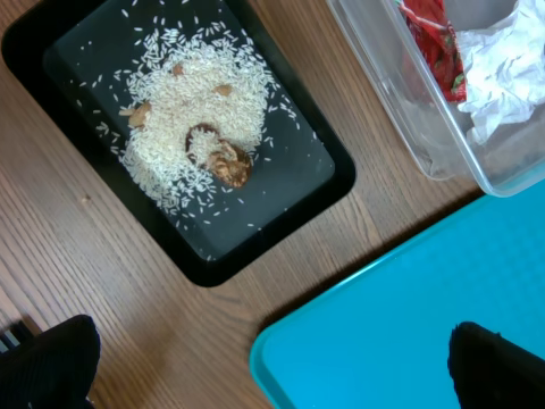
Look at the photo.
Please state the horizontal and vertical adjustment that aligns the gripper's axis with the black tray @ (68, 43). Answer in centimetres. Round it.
18 centimetres left, 6 centimetres up.

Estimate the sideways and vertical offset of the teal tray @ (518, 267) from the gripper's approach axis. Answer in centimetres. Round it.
27 centimetres right, 17 centimetres down.

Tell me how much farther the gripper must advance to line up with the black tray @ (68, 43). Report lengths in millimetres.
About 279 millimetres.

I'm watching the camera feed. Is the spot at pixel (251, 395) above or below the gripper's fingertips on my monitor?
Below.

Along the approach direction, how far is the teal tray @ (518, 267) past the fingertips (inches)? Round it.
About 10 inches.

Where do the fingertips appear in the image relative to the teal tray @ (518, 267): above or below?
Below.

